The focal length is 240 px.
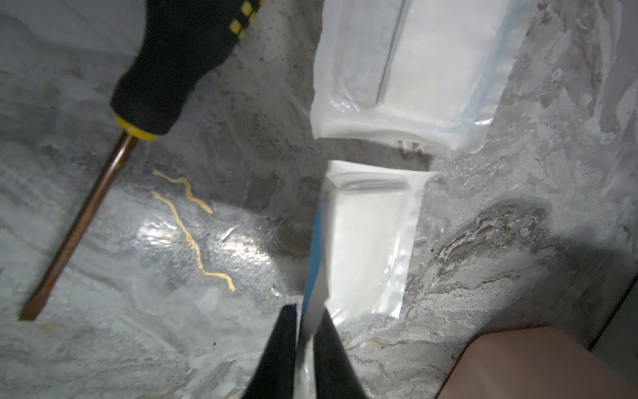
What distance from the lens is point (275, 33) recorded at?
0.285 feet

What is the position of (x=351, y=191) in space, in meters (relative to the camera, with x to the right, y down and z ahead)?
(0.016, -0.004, 0.125)

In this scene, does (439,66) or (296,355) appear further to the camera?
(439,66)

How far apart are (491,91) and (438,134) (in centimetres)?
3.6

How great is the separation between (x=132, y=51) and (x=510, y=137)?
0.199 metres

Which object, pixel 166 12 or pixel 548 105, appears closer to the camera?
pixel 166 12

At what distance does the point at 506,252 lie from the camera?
20.5cm

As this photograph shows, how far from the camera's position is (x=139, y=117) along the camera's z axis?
7.0cm

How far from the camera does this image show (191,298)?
0.407 feet

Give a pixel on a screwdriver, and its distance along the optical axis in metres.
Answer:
[169, 58], 0.066 metres

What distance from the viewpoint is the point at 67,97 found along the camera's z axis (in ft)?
0.249

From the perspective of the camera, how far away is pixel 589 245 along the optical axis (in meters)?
0.249

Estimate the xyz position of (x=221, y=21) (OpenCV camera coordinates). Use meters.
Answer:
(-0.027, -0.047, 0.063)

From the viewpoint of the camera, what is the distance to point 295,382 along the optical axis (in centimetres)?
9.0

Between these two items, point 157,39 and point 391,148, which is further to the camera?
point 391,148

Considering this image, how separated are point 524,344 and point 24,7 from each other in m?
0.385

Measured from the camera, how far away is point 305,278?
0.471 feet
